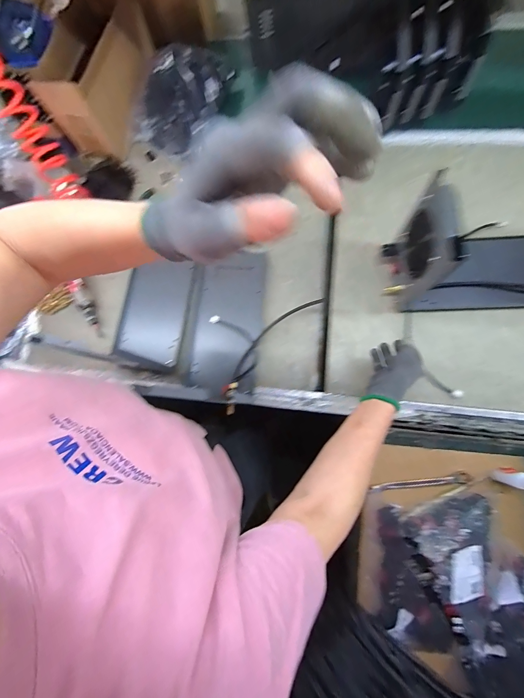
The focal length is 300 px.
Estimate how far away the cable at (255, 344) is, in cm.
63.5
